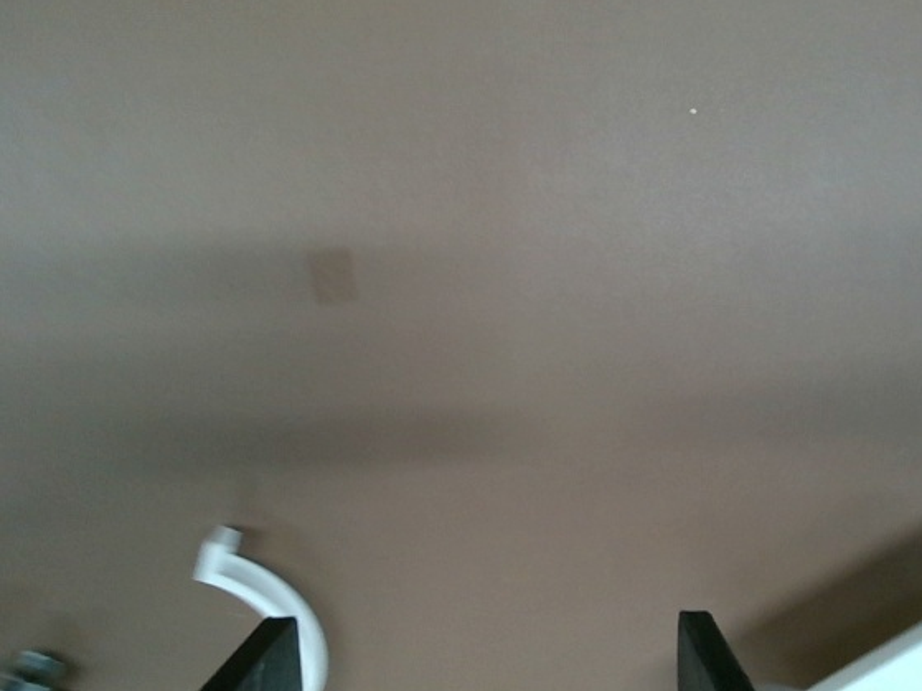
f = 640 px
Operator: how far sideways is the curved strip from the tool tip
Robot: left by 17.4cm
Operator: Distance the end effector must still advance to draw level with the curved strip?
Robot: about 20.5cm
